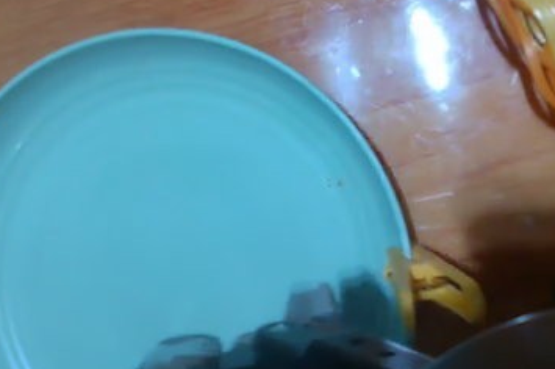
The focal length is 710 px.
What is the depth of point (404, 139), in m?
0.281
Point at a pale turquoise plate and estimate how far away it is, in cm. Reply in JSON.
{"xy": [163, 188], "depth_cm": 29.5}
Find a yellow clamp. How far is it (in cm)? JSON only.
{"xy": [427, 280], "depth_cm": 23.4}
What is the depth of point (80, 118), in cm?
29.6
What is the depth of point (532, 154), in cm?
27.2
